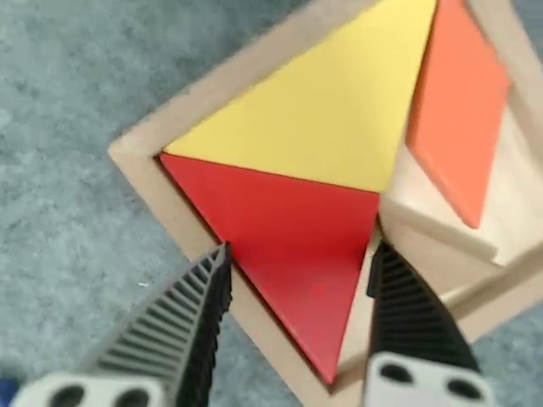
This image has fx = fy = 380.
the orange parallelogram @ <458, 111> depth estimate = 4.5 inches
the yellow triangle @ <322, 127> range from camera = 4.5 inches
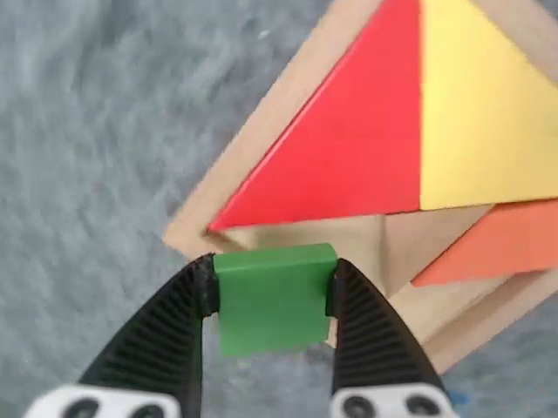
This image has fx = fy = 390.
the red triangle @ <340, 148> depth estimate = 4.6 inches
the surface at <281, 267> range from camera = 4.6 inches
